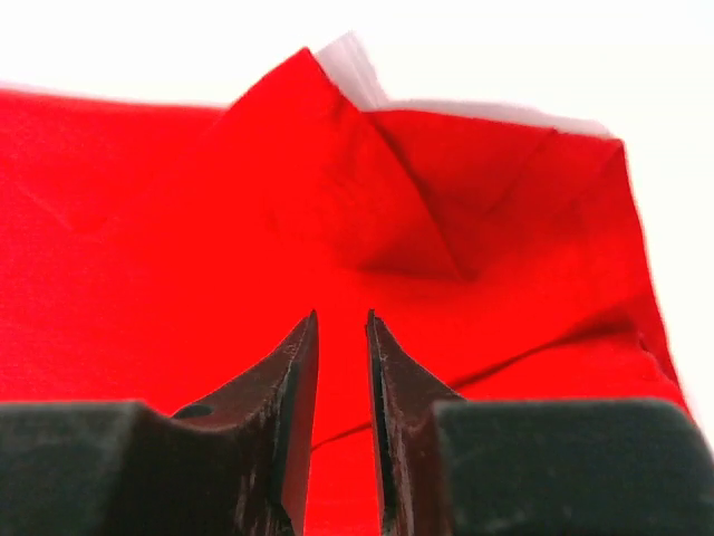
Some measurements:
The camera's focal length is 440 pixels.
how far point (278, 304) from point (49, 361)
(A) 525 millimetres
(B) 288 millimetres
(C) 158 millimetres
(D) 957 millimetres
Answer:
C
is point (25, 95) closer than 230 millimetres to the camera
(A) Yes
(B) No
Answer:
A
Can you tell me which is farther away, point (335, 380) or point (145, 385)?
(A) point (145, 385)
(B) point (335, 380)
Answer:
A
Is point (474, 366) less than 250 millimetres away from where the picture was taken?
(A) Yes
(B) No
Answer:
A
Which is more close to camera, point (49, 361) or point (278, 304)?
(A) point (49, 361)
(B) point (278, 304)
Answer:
B
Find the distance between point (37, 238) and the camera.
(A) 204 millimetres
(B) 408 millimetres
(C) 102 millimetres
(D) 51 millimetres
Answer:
A
